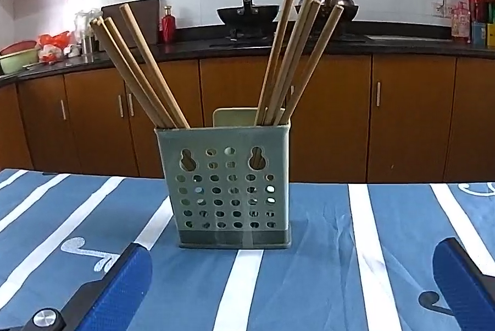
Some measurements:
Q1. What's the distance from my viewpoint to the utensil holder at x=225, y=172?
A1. The utensil holder at x=225, y=172 sits about 13.0 inches away.

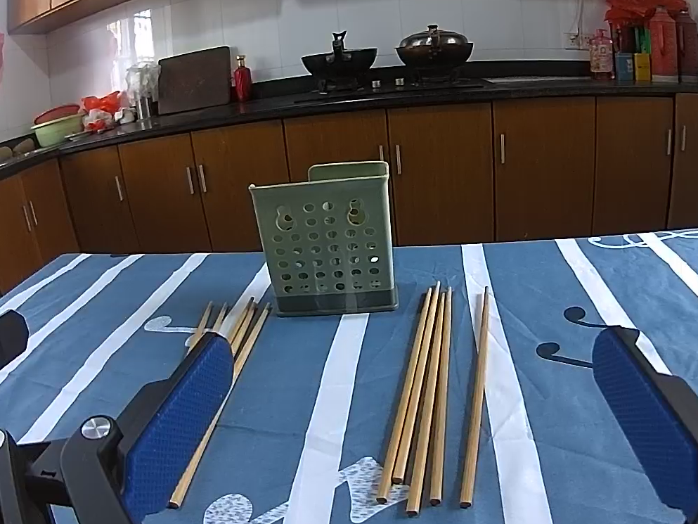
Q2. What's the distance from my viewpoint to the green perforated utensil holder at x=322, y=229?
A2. The green perforated utensil holder at x=322, y=229 sits about 16.0 inches away.

